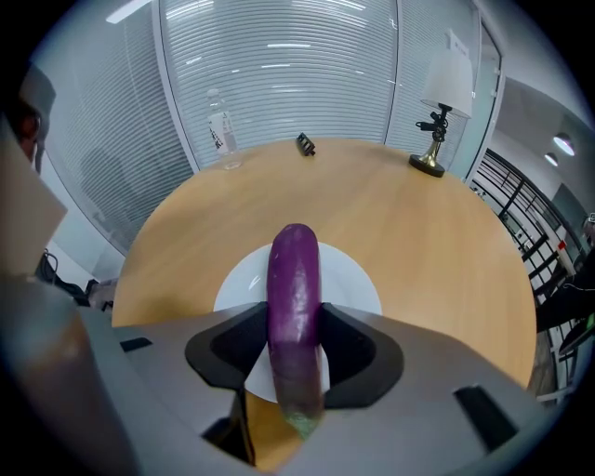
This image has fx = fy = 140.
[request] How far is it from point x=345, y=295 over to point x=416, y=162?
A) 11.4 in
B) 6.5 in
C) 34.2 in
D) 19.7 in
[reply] D)
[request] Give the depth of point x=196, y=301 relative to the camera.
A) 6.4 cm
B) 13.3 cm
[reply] B)
